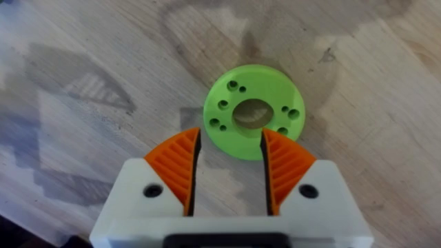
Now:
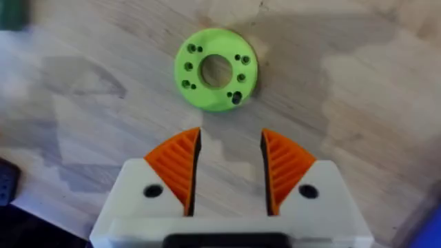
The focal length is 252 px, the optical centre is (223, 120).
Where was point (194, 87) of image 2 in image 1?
[224, 128]
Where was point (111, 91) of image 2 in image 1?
[116, 103]
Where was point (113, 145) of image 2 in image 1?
[107, 161]
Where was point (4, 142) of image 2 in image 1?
out of view
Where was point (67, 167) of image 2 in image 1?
[45, 172]
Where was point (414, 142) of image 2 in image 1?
[433, 224]
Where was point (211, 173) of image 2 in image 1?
[214, 211]
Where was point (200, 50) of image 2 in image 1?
[242, 90]
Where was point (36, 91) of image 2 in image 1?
[16, 82]
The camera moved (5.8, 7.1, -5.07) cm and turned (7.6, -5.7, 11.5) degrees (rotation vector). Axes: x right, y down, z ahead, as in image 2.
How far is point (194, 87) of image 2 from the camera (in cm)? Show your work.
In image 1: (224, 128)
Lens distortion: small
With the camera's turn undone = (224, 128) rotated by (-7.6, 5.7, -11.5) degrees = (254, 159)
Shift in y = 159 − 87 = 72 px
Pixels from centre = 159 − 120 = 39 px
Depth = (focal length × move down − pixels from centre × move ahead) / shift = (252 × 7.1 − 39 × (-5.07)) / 72 = (1789.2 − (-197.73)) / 72 = 1986.93 / 72 = 27.6 cm
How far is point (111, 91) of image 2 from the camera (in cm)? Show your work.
In image 1: (116, 103)
Lens distortion: small
With the camera's turn undone = (116, 103) rotated by (-7.6, 5.7, -11.5) degrees = (146, 155)
Shift in y = 155 − 91 = 64 px
Pixels from centre = 155 − 120 = 35 px
Depth = (focal length × move down − pixels from centre × move ahead) / shift = (252 × 7.1 − 35 × (-5.07)) / 64 = (1789.2 − (-177.45)) / 64 = 1966.65 / 64 = 30.7 cm
